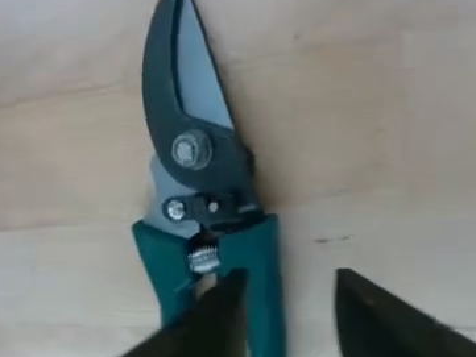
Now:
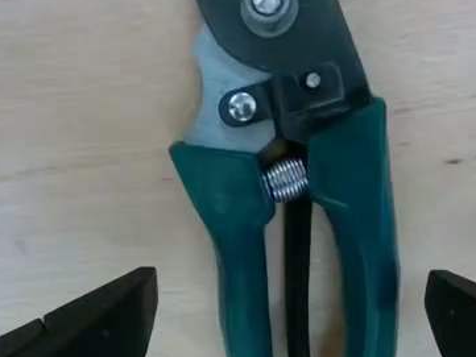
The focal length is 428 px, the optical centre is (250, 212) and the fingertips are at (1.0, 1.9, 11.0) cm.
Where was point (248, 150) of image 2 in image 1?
[182, 236]
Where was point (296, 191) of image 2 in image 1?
[209, 269]
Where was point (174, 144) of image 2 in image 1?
[135, 223]
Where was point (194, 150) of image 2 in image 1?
[147, 229]
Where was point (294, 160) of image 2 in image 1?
[211, 247]
